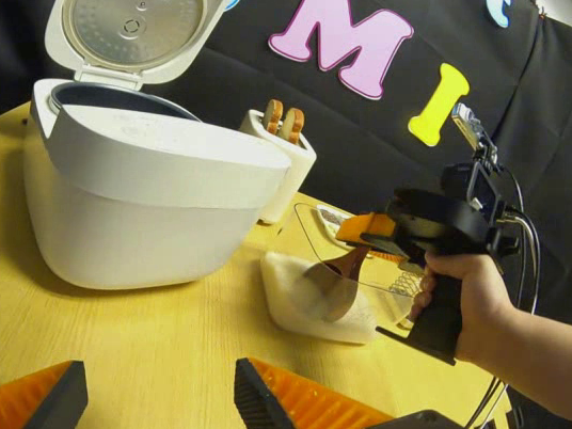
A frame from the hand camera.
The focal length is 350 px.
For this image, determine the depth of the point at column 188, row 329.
about 32.0 centimetres
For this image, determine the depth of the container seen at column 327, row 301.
about 41.6 centimetres
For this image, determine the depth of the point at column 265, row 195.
about 32.4 centimetres
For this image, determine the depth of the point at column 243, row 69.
about 74.7 centimetres
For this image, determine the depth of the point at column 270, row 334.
about 38.2 centimetres
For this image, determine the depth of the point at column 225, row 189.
about 27.5 centimetres
